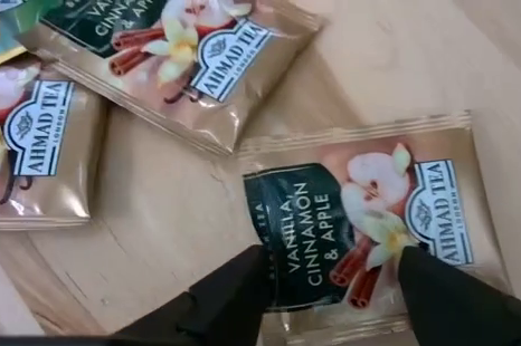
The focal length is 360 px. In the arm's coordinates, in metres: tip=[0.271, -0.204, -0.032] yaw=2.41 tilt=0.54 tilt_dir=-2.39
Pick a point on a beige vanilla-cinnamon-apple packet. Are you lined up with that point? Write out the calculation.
Beige vanilla-cinnamon-apple packet: at (367, 224)
Where the gripper would land: (341, 267)
Gap right in the image ≈ 0.008 m
Gap up in the image ≈ 0.012 m
Image right, in the arm's axes = (cos(yaw), sin(yaw)) = (cos(2.41), sin(2.41)) = (-0.744, 0.668)
Image up, in the arm's axes = (-sin(yaw), cos(yaw)) = (-0.668, -0.744)
Move = gap right × image right + gap up × image up = 0.008 × (-0.744, 0.668) + 0.012 × (-0.668, -0.744) = (-0.014, -0.004) m
Target = tip + move = (0.271, -0.204) + (-0.014, -0.004) = (0.257, -0.208) m
Length of the move = √((-0.014)² + (-0.004)²) = 0.015 m
Lined up (within 0.02 m)? 0.015 < 0.02, so yes
